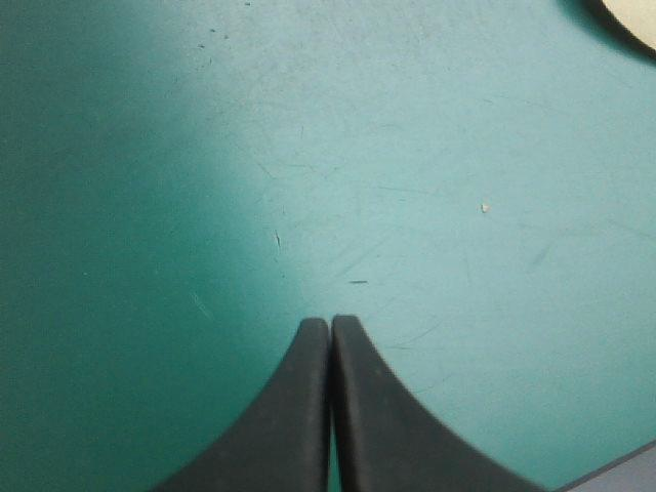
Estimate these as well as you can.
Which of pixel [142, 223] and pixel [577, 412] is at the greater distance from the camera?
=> pixel [142, 223]
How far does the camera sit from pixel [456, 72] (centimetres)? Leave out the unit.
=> 30.5
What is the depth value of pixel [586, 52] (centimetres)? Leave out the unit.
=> 30.4
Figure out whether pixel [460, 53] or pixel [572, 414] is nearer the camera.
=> pixel [572, 414]
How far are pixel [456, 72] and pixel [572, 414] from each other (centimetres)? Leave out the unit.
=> 19.6
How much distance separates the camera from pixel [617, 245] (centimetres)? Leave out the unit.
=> 26.9
